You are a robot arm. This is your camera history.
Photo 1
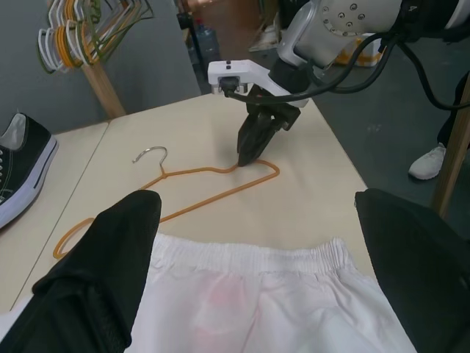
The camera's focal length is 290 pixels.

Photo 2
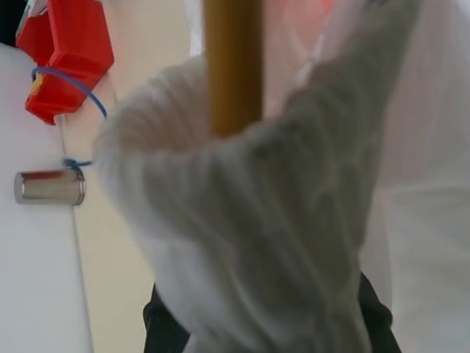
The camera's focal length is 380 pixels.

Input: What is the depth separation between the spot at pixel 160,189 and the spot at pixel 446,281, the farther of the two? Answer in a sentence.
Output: How much farther the spot at pixel 446,281 is than the spot at pixel 160,189 from the camera: 110 millimetres.
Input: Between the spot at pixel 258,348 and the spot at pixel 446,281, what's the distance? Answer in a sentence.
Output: Measured point to point, the spot at pixel 258,348 and the spot at pixel 446,281 are 151 millimetres apart.
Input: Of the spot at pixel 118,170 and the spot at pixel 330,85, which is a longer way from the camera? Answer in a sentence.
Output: Looking at the spot at pixel 118,170 and the spot at pixel 330,85, the one further back is the spot at pixel 330,85.
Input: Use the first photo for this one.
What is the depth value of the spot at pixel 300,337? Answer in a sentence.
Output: The range from the camera to the spot at pixel 300,337 is 190 millimetres.
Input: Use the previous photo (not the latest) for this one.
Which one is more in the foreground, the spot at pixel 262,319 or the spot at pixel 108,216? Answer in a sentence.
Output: Looking at the spot at pixel 262,319 and the spot at pixel 108,216, what sits nearer the lens is the spot at pixel 108,216.
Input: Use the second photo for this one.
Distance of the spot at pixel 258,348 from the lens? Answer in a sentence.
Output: The spot at pixel 258,348 appears at a camera distance of 60 millimetres.
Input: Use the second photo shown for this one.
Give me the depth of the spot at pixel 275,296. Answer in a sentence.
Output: The range from the camera to the spot at pixel 275,296 is 63 millimetres.
